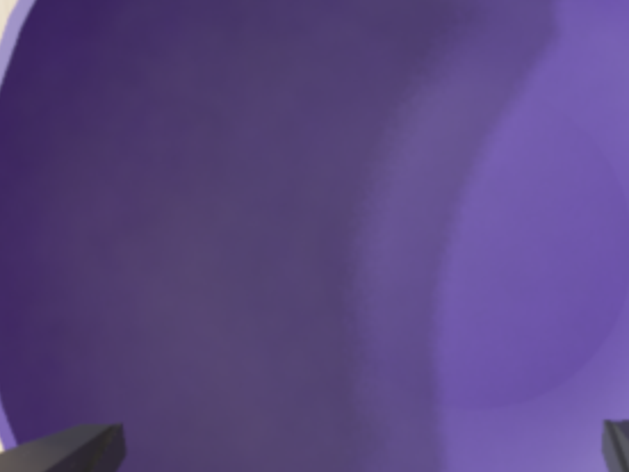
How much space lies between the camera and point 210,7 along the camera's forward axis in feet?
0.540

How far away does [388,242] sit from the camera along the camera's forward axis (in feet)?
0.553

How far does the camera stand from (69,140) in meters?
0.165

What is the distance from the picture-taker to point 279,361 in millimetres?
177

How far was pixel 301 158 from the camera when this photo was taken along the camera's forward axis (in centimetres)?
17.5

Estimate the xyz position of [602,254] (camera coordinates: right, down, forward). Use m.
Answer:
(0.052, 0.003, 0.151)

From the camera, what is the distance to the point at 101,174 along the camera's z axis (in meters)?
0.170

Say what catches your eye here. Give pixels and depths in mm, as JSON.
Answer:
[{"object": "bowl", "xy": [472, 199], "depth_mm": 161}]

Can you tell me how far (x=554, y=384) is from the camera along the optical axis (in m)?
0.156

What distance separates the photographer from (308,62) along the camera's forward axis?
171mm
